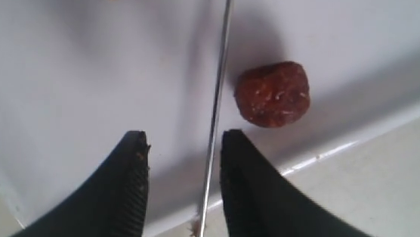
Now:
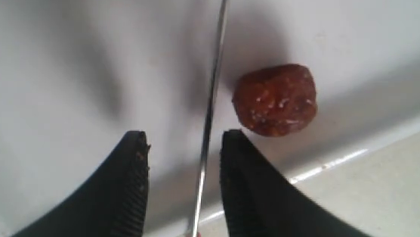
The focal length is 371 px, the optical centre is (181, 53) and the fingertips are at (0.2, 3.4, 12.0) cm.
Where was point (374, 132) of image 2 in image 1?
[363, 123]
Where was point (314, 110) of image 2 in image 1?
[307, 103]
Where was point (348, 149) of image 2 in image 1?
[340, 140]
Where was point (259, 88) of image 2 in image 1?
[258, 82]
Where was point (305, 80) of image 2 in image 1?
[299, 75]
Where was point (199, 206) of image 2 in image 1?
[207, 193]
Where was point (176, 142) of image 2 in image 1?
[185, 134]
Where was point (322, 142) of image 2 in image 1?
[316, 132]
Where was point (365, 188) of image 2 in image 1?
[357, 178]
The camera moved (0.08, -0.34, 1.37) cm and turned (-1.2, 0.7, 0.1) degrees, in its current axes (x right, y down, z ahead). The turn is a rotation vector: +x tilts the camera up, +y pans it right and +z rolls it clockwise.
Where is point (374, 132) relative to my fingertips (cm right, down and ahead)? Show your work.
In image 1: (363, 123)
Lens distortion: small
Corrected for the turn = (363, 123) rotated by (1.2, -0.7, -0.1) degrees = (357, 114)
Disparity in y = 114 - 132 = -18 px
Pixels from centre = 114 - 53 = 61 px
Depth = (focal length * move down - pixels from centre * move ahead) / disparity = (371 * (-0.34) - 61 * 1.37) / (-18) = (-126.14 - 83.57) / (-18) = -209.71 / (-18) = 11.7 cm
Right of the camera = (x - centre x) * depth / focal length = (374 - 181) * 11.7 / 371 = 6.1 cm
Down from the camera = (y - centre y) * depth / focal length = (132 - 53) * 11.7 / 371 = 2.5 cm
From the fingertips = (right, down, depth) - fingertips = (6.1, 2.5, 11.7) - (0.2, 3.4, 12.0) = (5.9, -0.9, -0.3) cm
Between the fingers? no
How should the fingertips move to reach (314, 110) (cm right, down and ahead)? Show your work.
In image 1: (307, 103)
Lens distortion: small
Corrected for the turn = (307, 103) rotated by (1.2, -0.7, -0.1) degrees = (302, 95)
Disparity in y = 95 - 110 = -15 px
Pixels from centre = 95 - 53 = 42 px
Depth = (focal length * move down - pixels from centre * move ahead) / disparity = (371 * (-0.34) - 42 * 1.37) / (-15) = (-126.14 - 57.54) / (-15) = -183.68 / (-15) = 12.2 cm
Right of the camera = (x - centre x) * depth / focal length = (314 - 181) * 12.2 / 371 = 4.4 cm
Down from the camera = (y - centre y) * depth / focal length = (110 - 53) * 12.2 / 371 = 1.9 cm
From the fingertips = (right, down, depth) - fingertips = (4.4, 1.9, 12.2) - (0.2, 3.4, 12.0) = (4.2, -1.5, 0.2) cm
Between the fingers? maybe
